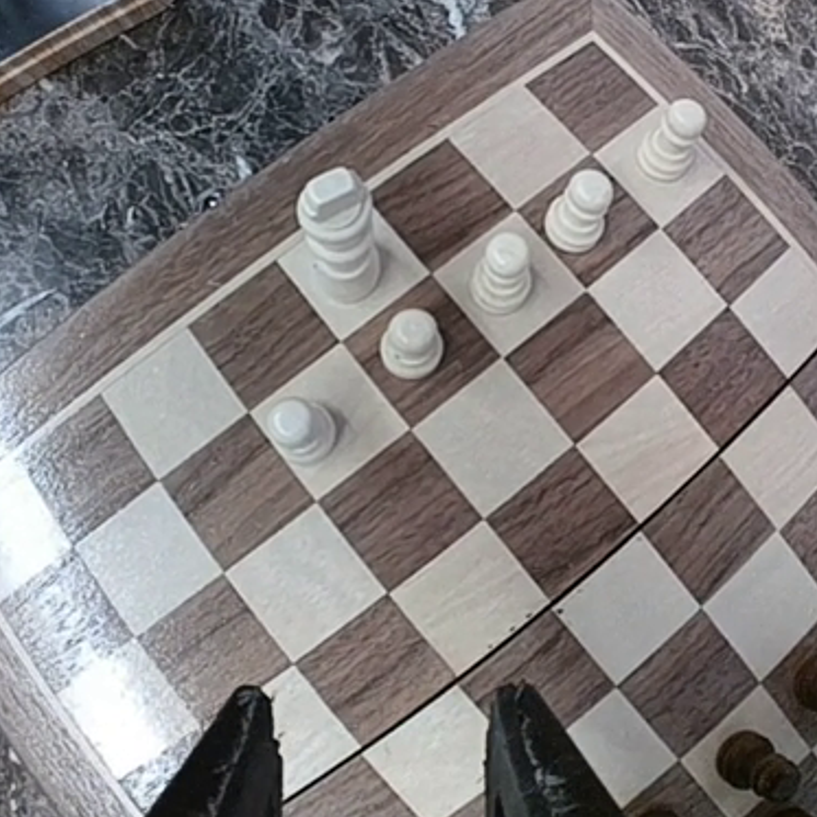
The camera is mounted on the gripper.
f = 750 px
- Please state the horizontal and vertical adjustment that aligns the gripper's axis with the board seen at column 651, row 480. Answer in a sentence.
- The sideways and vertical offset from the gripper's axis to the board seen at column 651, row 480 is 7.1 centimeters to the right and 2.7 centimeters down.
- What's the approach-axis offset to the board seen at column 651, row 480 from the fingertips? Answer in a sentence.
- Ignoring sideways offset, the board seen at column 651, row 480 is ahead of the fingertips along the gripper's pointing direction by 9.1 centimeters.
